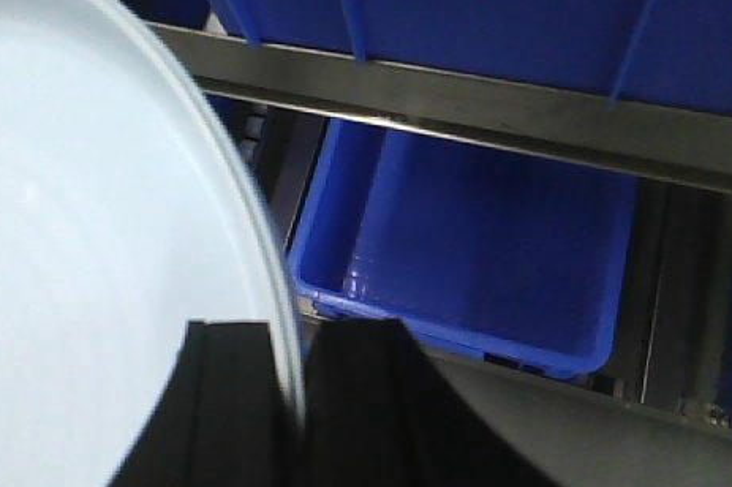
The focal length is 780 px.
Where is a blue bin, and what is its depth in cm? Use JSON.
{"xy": [494, 250], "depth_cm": 96.8}
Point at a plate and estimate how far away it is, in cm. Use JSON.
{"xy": [19, 195], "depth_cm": 15.9}
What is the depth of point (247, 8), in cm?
44.3
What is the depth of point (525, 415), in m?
1.160
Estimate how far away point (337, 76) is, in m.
0.481
